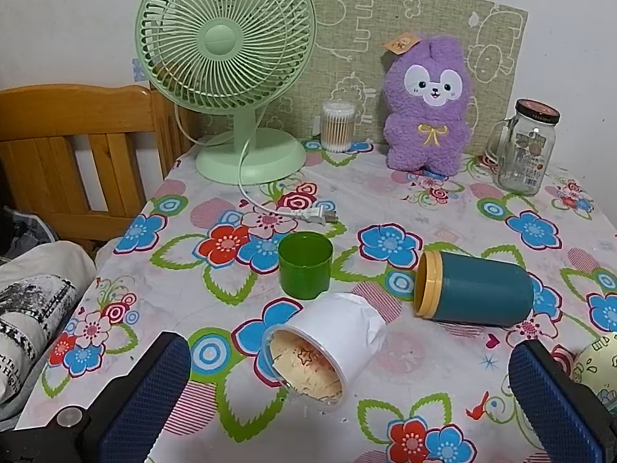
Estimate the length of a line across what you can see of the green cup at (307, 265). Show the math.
True size ≈ 4.6 cm
Edge pixels: (279, 265), (330, 265)
Size in the image = 330 − 279 = 51 px
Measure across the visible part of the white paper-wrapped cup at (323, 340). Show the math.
True size ≈ 6.2 cm
Edge pixels: (291, 317), (363, 369)
Size in the image = √((363 − 291)² + (369 − 317)²) = 89 px
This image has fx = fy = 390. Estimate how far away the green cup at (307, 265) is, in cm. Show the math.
Distance from the camera = focal length × true size ÷ size in the image = 390 × 4.6 ÷ 51 = 35.2 cm
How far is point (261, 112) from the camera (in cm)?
54.6
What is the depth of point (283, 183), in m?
0.541
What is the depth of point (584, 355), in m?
0.268
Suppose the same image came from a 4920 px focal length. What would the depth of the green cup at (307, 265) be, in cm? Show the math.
Distance from the camera = focal length × true size ÷ size in the image = 4920 × 4.6 ÷ 51 = 443.8 cm
